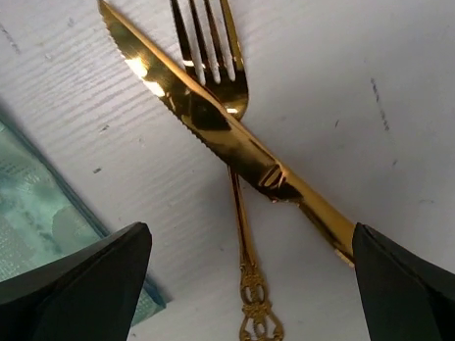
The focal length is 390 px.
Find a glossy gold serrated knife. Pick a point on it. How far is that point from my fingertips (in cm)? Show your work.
Where the fingertips would meet: at (250, 233), depth ≈ 14.9 cm
Glossy gold serrated knife: at (189, 101), depth ≈ 17.9 cm
Forward = object depth - fingertip depth = 17.9 - 14.9 = 3.0 cm
Right of the fingertips ≈ -3.0 cm
Down from the fingertips ≈ -5.8 cm
Straight-line distance = √(forward² + right² + down²) = √(3.0² + (-3.0)² + (-5.8)²) = 7.2 cm
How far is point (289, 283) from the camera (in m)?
0.21
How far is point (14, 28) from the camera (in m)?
0.17
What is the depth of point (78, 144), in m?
0.18
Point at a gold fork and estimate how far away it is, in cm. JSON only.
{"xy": [261, 334], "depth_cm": 22.3}
